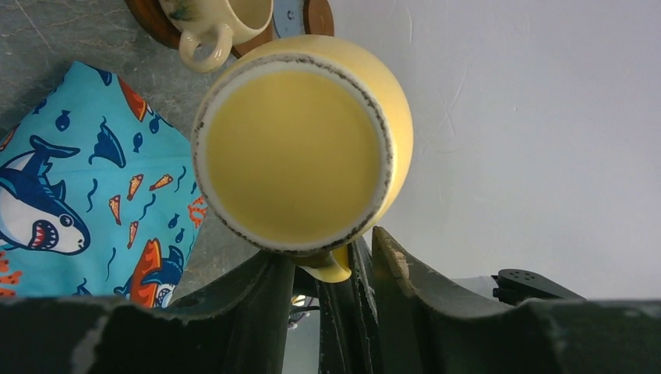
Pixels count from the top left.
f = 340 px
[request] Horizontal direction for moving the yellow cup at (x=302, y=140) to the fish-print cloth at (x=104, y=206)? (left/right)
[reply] Left.
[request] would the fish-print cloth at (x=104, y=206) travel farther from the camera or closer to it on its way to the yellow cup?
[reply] Closer.
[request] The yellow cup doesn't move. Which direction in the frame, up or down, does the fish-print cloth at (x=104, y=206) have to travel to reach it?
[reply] Up.
